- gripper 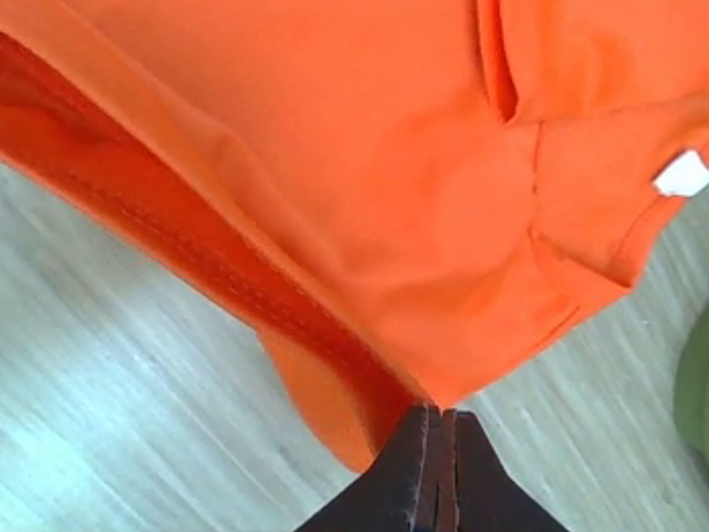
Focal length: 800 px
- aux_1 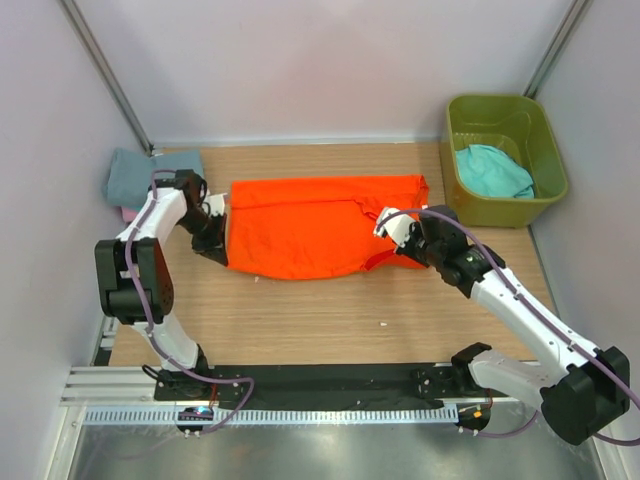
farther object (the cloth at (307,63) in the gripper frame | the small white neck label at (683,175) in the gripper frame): The small white neck label.
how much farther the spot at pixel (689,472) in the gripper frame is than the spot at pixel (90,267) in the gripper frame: 12.1 cm.
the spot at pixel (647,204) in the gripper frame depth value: 34.3 cm.
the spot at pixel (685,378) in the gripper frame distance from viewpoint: 36.0 cm.
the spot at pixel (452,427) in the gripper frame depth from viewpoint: 12.6 cm.
